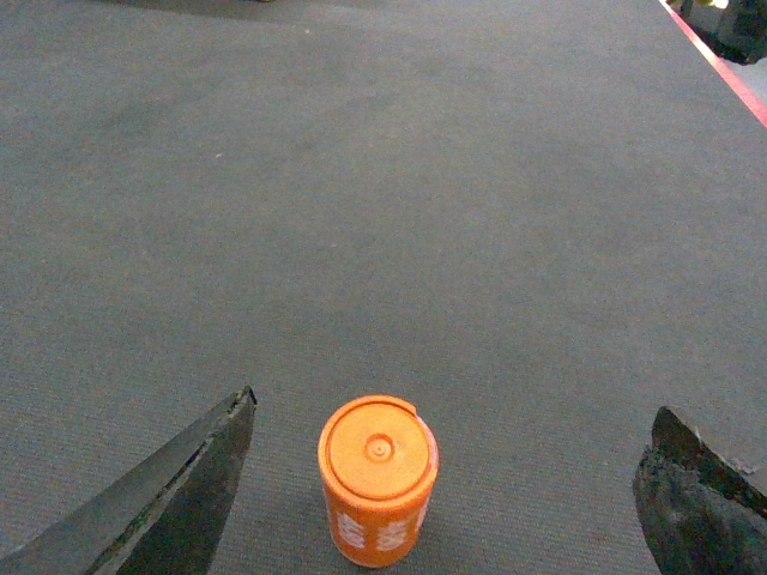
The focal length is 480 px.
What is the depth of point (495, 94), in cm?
64.1
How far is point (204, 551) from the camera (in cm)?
8.3
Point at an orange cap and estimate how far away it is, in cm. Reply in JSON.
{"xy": [378, 479], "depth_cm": 17.1}
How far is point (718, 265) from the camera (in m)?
0.41
